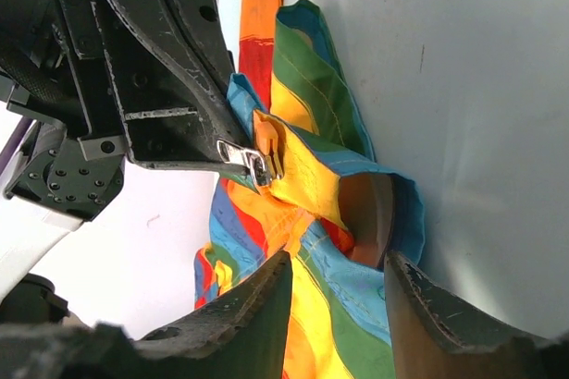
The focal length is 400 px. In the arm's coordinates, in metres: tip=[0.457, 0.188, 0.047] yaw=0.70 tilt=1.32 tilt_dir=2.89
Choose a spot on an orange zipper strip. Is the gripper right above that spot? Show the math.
Orange zipper strip: at (267, 142)
Spot straight below the gripper: (423, 252)
Error right in the picture ≈ 0.017 m, ignoring height (the point only appears left of the landing spot because of the viewpoint)
Error up in the picture ≈ 0.038 m
Picture right, in the arm's axes = (cos(yaw), sin(yaw)) = (cos(0.70), sin(0.70)) = (0.765, 0.644)
Picture up, in the arm's axes = (-sin(yaw), cos(yaw)) = (-0.644, 0.765)
Move = error right × picture right + error up × picture up = 0.017 × (0.765, 0.644) + 0.038 × (-0.644, 0.765) = (-0.011, 0.040) m
Goal = tip + move = (0.457, 0.188) + (-0.011, 0.040) = (0.446, 0.228) m
Distance to move = √((-0.011)² + 0.040²) = 0.041 m
Lined up (within 0.02 m)? 0.041 ≥ 0.02, so no
